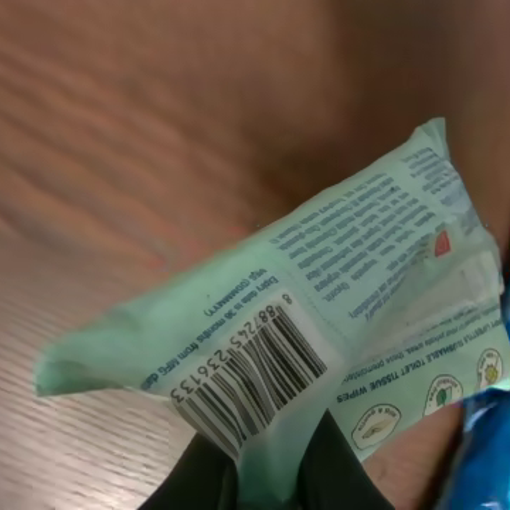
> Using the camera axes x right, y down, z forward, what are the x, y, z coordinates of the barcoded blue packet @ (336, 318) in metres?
(0.012, 0.010, 0.076)
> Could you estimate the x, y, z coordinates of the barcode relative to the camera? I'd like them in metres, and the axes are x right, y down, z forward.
(0.001, 0.017, 0.070)
